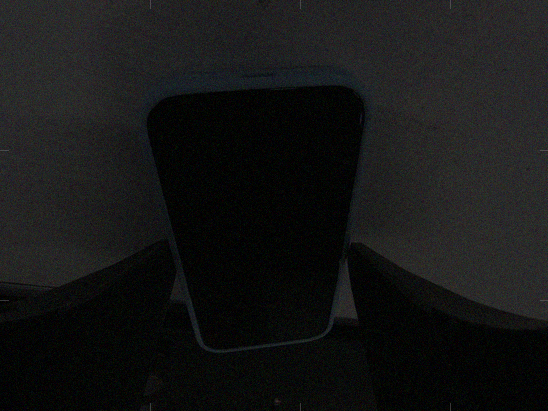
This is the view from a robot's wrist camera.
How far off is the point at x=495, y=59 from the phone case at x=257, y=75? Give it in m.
0.08

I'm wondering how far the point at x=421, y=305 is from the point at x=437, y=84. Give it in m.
0.08

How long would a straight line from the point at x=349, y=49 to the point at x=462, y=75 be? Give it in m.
0.04

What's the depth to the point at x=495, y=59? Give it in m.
0.11

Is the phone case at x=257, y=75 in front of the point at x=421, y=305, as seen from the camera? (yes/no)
No.

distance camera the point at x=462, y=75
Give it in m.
0.12

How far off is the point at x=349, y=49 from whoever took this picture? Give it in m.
0.11

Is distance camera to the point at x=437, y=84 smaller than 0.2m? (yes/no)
Yes.

